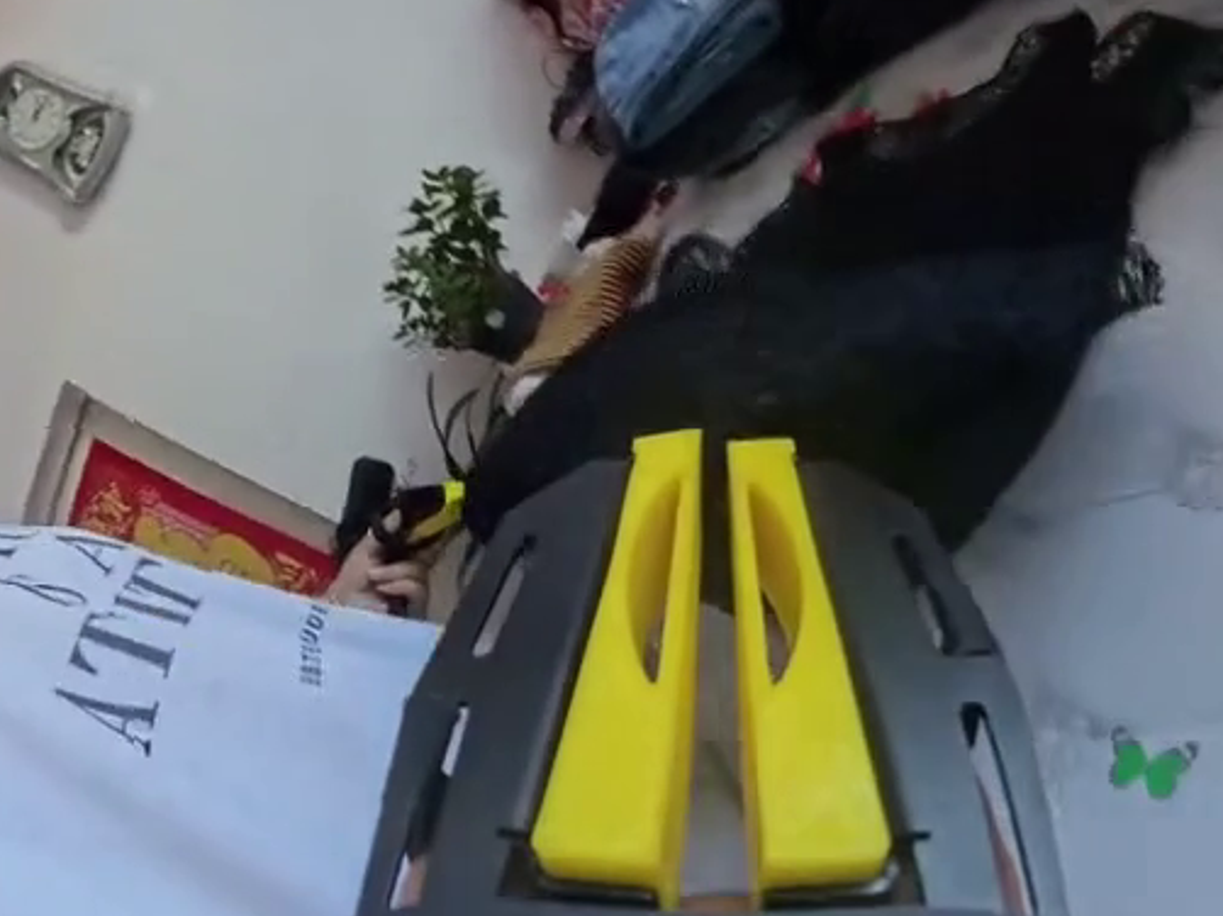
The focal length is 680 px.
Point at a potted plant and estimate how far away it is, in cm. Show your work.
Position in the image: (449, 286)
Edges: (454, 349), (485, 179)
Size in the image = sqrt((485 - 454)^2 + (349 - 179)^2) = 173 px
Physical size: about 41.0 cm
Distance from the camera = focal length * physical size / size in the image = 680 * 41.0 / 173 = 161.2 cm
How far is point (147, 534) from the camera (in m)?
1.944
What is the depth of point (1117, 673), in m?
0.284
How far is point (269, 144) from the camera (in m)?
1.642
